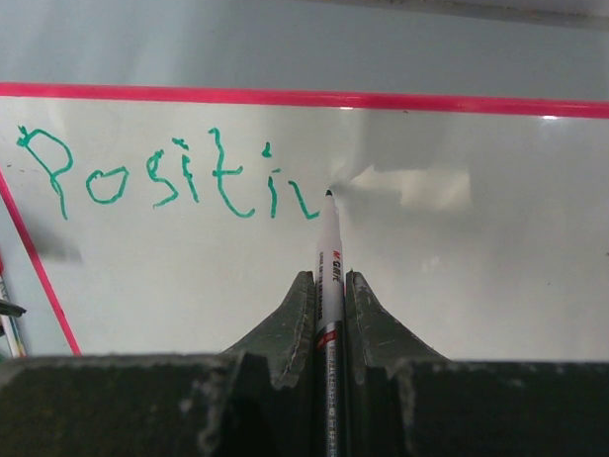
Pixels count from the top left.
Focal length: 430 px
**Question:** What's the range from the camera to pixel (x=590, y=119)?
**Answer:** Pixel (x=590, y=119) has a depth from the camera of 154mm.

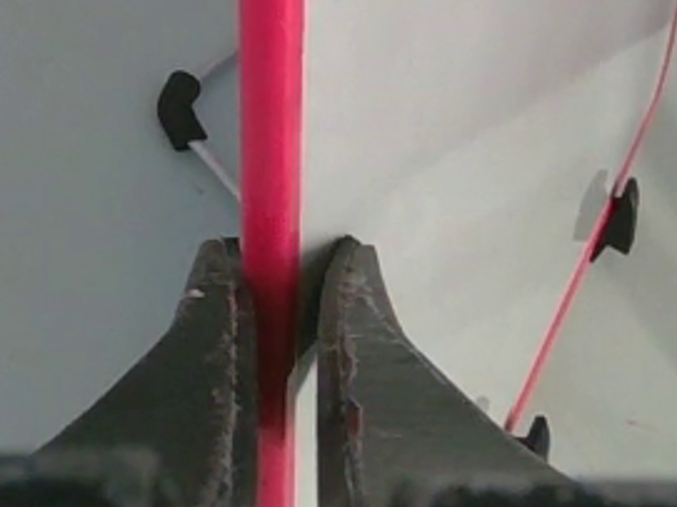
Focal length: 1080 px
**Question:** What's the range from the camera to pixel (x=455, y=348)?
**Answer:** Pixel (x=455, y=348) has a depth from the camera of 226mm.

